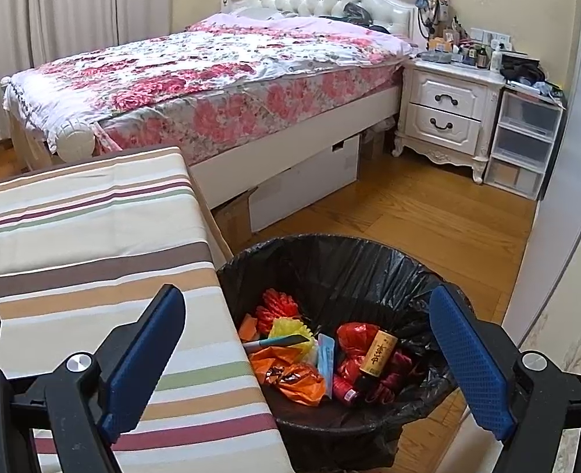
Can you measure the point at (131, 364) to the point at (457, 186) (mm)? Around 1865 millimetres.
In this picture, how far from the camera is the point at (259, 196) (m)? That's 1.316 metres.
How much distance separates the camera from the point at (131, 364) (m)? Approximately 0.075 metres.
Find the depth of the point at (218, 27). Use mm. 2212 millimetres.
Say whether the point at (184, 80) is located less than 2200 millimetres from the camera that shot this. Yes
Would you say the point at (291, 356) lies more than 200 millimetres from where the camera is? Yes
